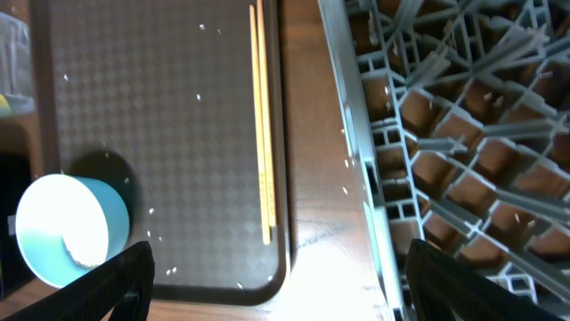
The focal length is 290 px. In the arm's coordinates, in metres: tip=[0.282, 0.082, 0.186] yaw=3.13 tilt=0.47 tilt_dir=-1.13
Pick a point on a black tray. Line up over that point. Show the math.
Black tray: at (131, 54)
Spot straight below the gripper: (326, 193)
Gap right in the image ≈ -0.219 m
Gap up in the image ≈ 0.148 m
Image right, in the arm's axes = (cos(yaw), sin(yaw)) = (cos(3.13), sin(3.13)) = (-1.000, 0.012)
Image up, in the arm's axes = (-sin(yaw), cos(yaw)) = (-0.012, -1.000)
Move = gap right × image right + gap up × image up = -0.219 × (-1.000, 0.012) + 0.148 × (-0.012, -1.000) = (0.217, -0.151) m
Goal = tip + move = (0.282, 0.082) + (0.217, -0.151) = (0.499, -0.069) m
Length of the move = √(0.217² + (-0.151)²) = 0.264 m
Lined up to begin with (within 0.02 m)? 0.264 ≥ 0.02, so no
